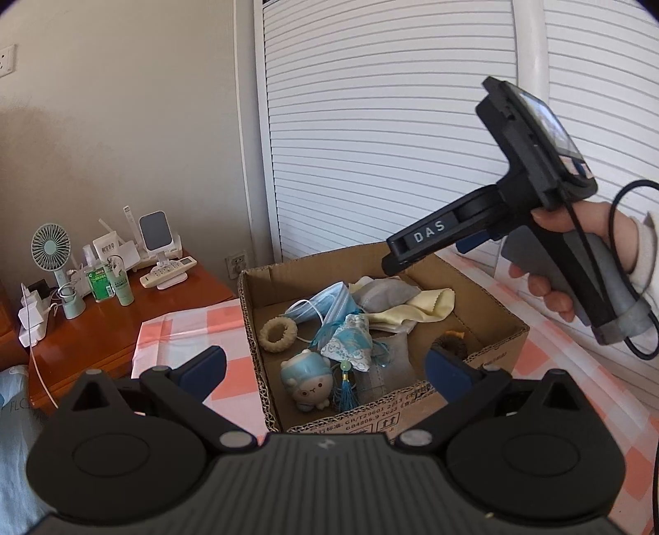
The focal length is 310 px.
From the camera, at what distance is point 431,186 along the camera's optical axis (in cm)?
55.3

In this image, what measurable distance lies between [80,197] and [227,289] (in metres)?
0.502

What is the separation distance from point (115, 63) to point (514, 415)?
0.959 meters

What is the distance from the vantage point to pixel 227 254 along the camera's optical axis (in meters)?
0.999

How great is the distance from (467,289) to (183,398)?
13.06 inches

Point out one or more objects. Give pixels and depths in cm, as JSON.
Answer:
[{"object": "tasselled sachet", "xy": [348, 348], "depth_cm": 27.6}, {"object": "blue plush toy", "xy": [307, 382], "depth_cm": 24.9}, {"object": "cream scrunchie", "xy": [280, 336], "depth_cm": 34.8}]

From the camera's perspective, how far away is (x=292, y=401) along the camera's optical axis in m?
0.274

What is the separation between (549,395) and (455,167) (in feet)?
1.688

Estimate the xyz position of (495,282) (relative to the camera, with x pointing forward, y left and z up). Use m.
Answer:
(0.452, -0.279, -0.010)

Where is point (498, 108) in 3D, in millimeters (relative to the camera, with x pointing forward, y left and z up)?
(117, -86, 84)

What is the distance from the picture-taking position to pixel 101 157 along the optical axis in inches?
23.63

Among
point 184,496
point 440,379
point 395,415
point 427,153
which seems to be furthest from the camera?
point 427,153

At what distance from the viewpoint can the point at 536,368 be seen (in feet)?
0.955

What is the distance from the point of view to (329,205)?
0.789m

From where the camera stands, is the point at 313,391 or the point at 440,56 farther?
the point at 440,56

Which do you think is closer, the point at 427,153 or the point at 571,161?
the point at 571,161

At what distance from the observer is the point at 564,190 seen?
10.3cm

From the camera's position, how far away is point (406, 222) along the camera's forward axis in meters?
0.630
